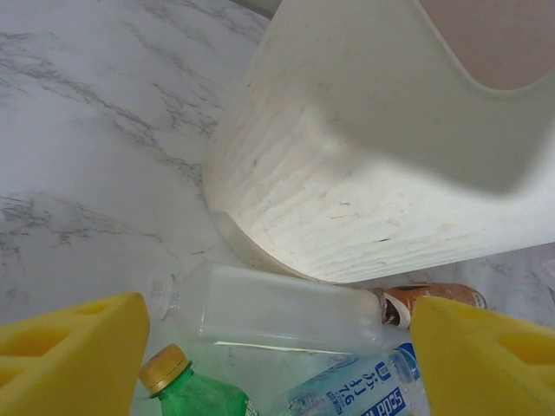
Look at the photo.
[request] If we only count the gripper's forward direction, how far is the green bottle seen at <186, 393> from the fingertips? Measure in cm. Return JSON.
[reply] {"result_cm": 6.1}
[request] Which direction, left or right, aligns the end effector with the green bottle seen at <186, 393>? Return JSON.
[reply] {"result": "left"}
